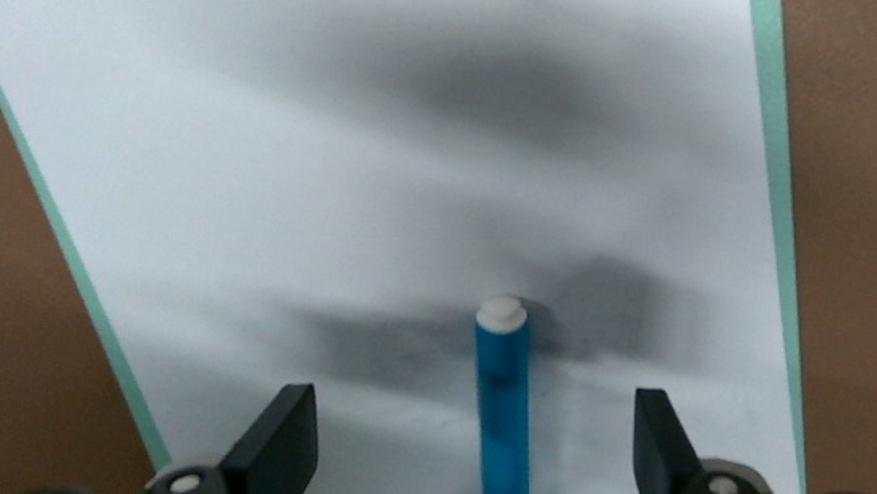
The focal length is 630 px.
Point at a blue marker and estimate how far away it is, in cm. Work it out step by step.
Position in the image: (504, 426)
Opposite edges: (479, 433), (528, 433)
Size in the image = 528 − 479 = 49 px
Actual size ≈ 1.5 cm
Depth = focal length × actual size ÷ size in the image = 630 × 1.5 ÷ 49 = 19.3 cm
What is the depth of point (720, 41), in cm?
16.9
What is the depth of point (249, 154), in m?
0.18
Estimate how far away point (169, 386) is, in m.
0.21
